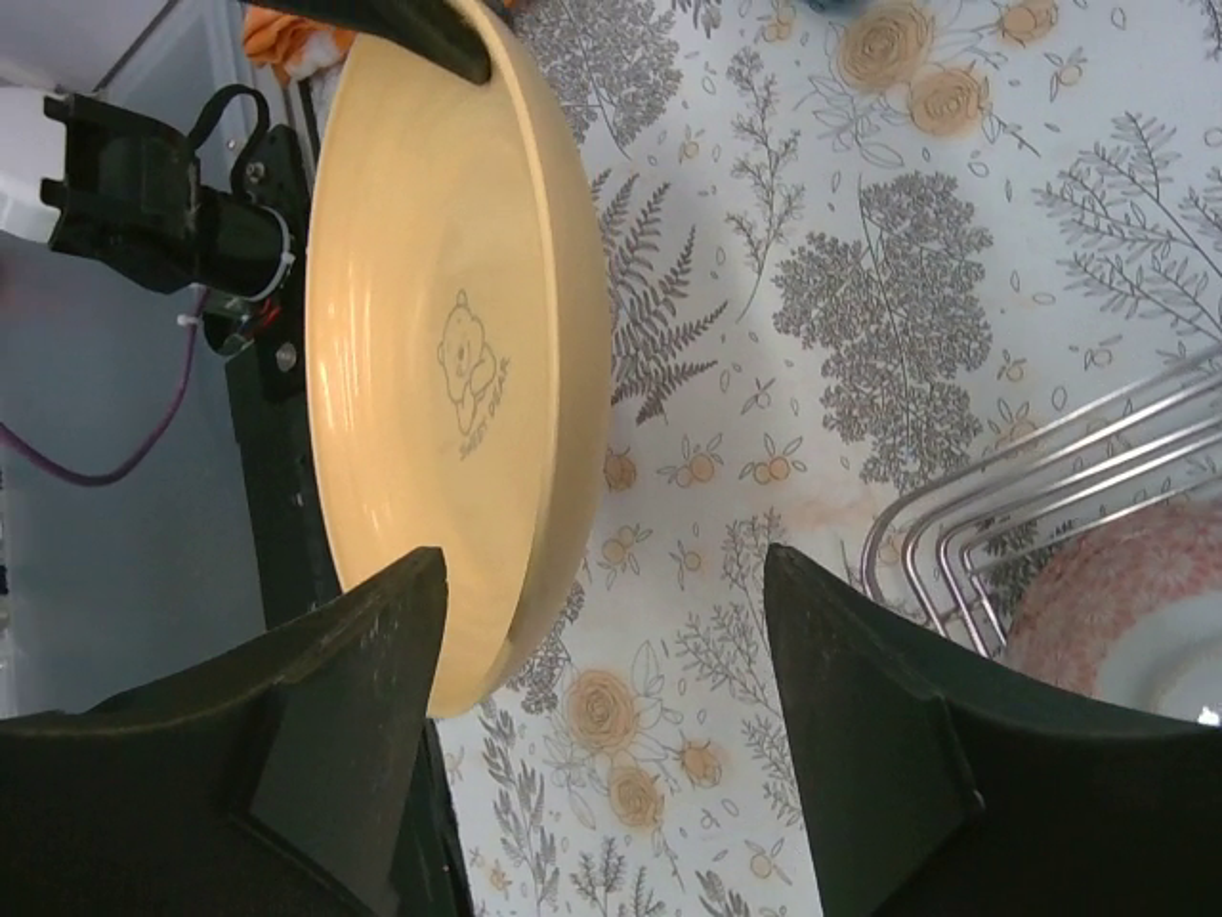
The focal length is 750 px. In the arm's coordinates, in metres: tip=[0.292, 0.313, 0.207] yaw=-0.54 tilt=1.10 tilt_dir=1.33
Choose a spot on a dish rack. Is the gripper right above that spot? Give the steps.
Dish rack: pixel (951, 554)
Spot straight below the gripper: (838, 570)
Error right in the image: about 0.044 m
Error up in the image: about 0.006 m
Image right, in the arm's axes = (cos(yaw), sin(yaw)) = (cos(-0.54), sin(-0.54)) = (0.858, -0.514)
Image up, in the arm's axes = (-sin(yaw), cos(yaw)) = (0.514, 0.858)
Move = error right * image right + error up * image up = 0.044 * (0.858, -0.514) + 0.006 * (0.514, 0.858) = (0.041, -0.017) m
Goal = tip + move = (0.292, 0.313) + (0.041, -0.017) = (0.333, 0.296) m
Distance to move = sqrt(0.041^2 + (-0.017)^2) = 0.044 m
Lined up (within 0.02 m)? 0.044 >= 0.02, so no
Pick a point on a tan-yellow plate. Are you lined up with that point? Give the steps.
Tan-yellow plate: pixel (461, 319)
Spot straight below the gripper: (838, 570)
Error right in the image: about -0.073 m
Error up in the image: about 0.074 m
Image right, in the arm's axes = (cos(yaw), sin(yaw)) = (cos(-0.54), sin(-0.54)) = (0.858, -0.514)
Image up, in the arm's axes = (-sin(yaw), cos(yaw)) = (0.514, 0.858)
Move = error right * image right + error up * image up = -0.073 * (0.858, -0.514) + 0.074 * (0.514, 0.858) = (-0.025, 0.101) m
Goal = tip + move = (0.292, 0.313) + (-0.025, 0.101) = (0.267, 0.414) m
Distance to move = sqrt((-0.025)^2 + 0.101^2) = 0.104 m
Lined up (within 0.02 m)? 0.104 >= 0.02, so no
